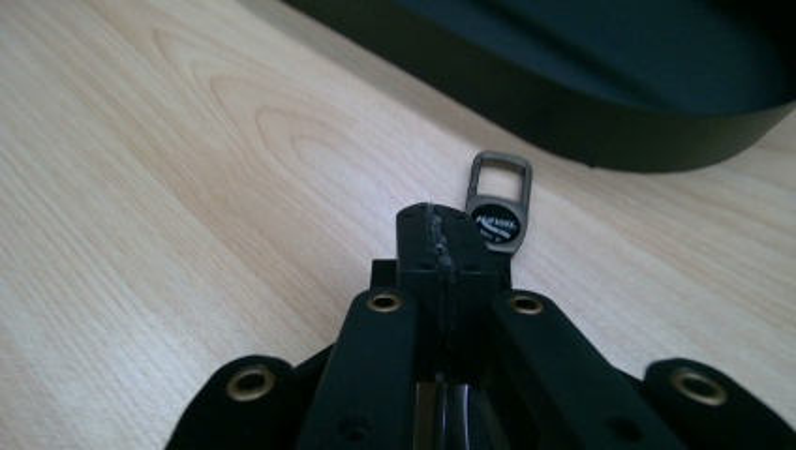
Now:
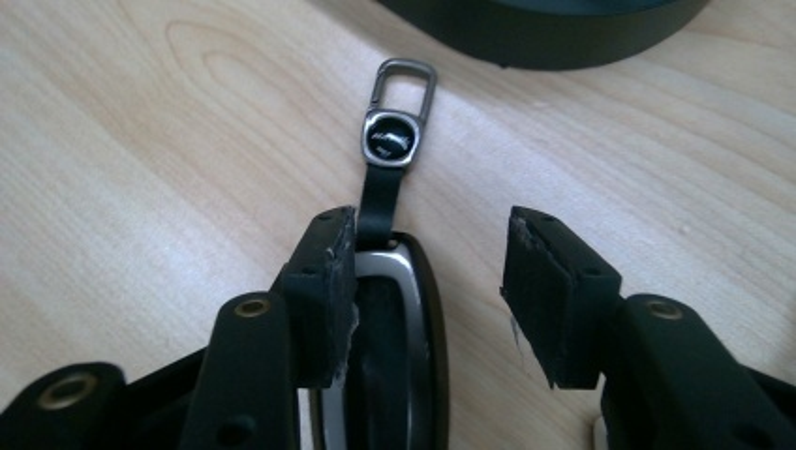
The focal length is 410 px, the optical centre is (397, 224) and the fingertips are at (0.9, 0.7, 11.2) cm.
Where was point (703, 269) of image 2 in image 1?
out of view
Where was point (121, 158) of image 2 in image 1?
[190, 229]
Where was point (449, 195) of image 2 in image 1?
[554, 286]
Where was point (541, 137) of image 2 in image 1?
[641, 232]
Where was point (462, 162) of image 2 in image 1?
[564, 252]
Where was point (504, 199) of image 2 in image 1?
[612, 291]
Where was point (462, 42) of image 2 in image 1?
[552, 141]
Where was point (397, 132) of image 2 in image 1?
[499, 217]
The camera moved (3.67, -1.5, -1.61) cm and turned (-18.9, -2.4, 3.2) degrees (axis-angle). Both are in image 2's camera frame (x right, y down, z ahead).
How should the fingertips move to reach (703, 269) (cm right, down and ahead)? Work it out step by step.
Match in image 1: out of view, so can't triangulate
Estimated depth ≈ 13.2 cm
Right of the camera ≈ 10.0 cm
Down from the camera ≈ 1.5 cm
Offset = (right, down, depth) − fingertips = (10.0, 1.5, 13.2) − (0.9, 0.7, 11.2) = (9.1, 0.8, 2.0) cm
Between the fingers? no
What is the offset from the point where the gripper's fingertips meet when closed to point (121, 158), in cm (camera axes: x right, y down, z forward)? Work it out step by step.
Match in image 1: (190, 229)
Lens distortion: small
Corrected for the turn = (190, 229) rotated by (18.9, 2.4, -3.2) degrees = (199, 102)
Disparity in x = 199 − 121 = 78 px
Pixels from centre = 199 − 397 = -198 px
Depth = (focal length × move right − pixels from centre × move ahead) ÷ disparity = (410 × 3.67 − (-198) × (-1.61)) ÷ 78 = (1504.7 − 318.78) ÷ 78 = 1185.92 ÷ 78 = 15.2 cm
Right of the camera ≈ -10.4 cm
Down from the camera ≈ -2.5 cm
Offset = (right, down, depth) − fingertips = (-10.4, -2.5, 15.2) − (0.9, 0.7, 11.2) = (-11.3, -3.2, 4.0) cm
Between the fingers? no
